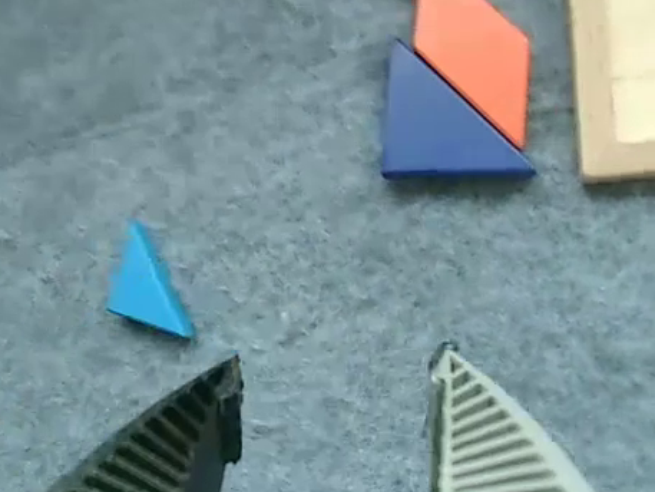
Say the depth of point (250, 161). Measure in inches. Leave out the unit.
9.2
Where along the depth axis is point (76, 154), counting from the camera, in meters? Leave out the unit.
0.252
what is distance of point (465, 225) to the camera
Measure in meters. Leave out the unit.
0.213
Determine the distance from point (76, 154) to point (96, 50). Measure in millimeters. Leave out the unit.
41
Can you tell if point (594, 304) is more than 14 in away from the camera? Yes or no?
No.
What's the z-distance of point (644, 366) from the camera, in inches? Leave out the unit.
7.7
